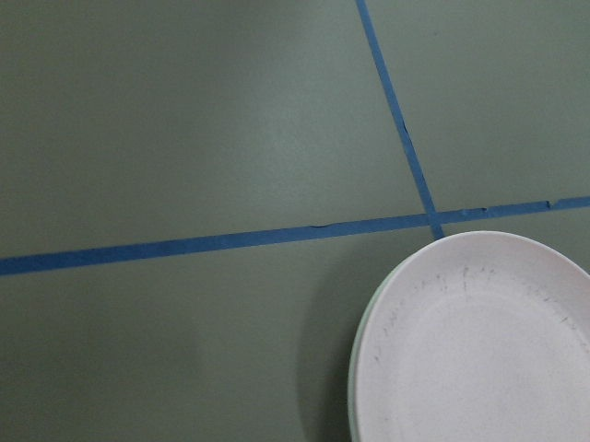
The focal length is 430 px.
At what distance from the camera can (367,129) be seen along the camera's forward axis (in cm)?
35.0

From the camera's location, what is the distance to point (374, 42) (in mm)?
387

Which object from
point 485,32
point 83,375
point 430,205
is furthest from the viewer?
point 485,32

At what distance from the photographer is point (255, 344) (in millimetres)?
266

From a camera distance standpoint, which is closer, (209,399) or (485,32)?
(209,399)

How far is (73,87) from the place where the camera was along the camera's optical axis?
0.951ft

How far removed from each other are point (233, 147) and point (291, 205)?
59 millimetres

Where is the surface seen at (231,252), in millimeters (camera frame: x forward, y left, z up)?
(281, 42, -19)

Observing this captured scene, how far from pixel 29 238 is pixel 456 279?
275 millimetres

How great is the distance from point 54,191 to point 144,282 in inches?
3.10

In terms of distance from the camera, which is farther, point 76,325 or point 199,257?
point 199,257

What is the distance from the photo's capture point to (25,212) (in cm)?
25.4

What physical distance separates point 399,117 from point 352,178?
0.08 m

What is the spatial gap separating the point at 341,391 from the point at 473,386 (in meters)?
0.09

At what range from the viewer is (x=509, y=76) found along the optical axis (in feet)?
1.40

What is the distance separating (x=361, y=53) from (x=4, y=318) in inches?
12.98

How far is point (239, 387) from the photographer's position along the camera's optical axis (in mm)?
255

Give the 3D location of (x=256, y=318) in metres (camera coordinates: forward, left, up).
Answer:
(0.271, 0.024, -0.060)

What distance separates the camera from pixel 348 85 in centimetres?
36.0

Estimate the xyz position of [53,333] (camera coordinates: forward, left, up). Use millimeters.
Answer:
(237, 134, -61)

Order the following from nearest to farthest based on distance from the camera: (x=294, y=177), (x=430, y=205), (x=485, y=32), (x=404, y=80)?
(x=294, y=177) < (x=430, y=205) < (x=404, y=80) < (x=485, y=32)

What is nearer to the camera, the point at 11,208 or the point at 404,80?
the point at 11,208

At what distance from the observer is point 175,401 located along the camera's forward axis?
242 millimetres
